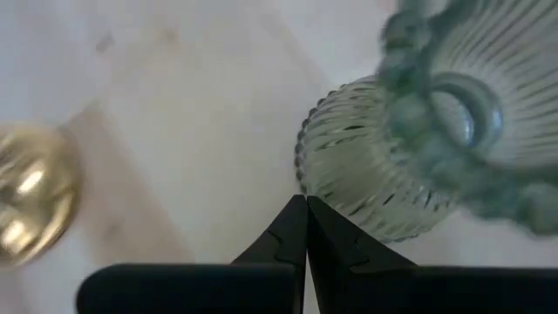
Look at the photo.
Question: Where along the depth axis is the grey-green ribbed holder near (392, 166), counting from the camera?
[a] 0.200 m
[b] 0.065 m
[c] 0.114 m
[d] 0.350 m
Answer: c

Question: From this vantage point, how far off is the surface at (252, 27)?
[a] 0.581 m
[b] 0.278 m
[c] 0.133 m
Answer: c

Question: I want to know how far the surface at (303, 71) is from the camera.
[a] 0.480 m
[b] 0.245 m
[c] 0.125 m
Answer: c

Question: How far is the surface at (67, 233) from where the picture was taken?
[a] 0.031 m
[b] 0.079 m
[c] 0.127 m
[d] 0.050 m
Answer: c

Question: Please estimate how far the grey-green ribbed holder near (392, 166) lies from the surface at (363, 112).
[a] 0.025 m
[b] 0.046 m
Answer: a

Question: Can you tell how far the surface at (359, 178) is from the camera?
[a] 0.116 m
[b] 0.061 m
Answer: a

Question: How far is the surface at (377, 25) from where the picture was taken?
[a] 0.012 m
[b] 0.027 m
[c] 0.127 m
[d] 0.058 m
Answer: c

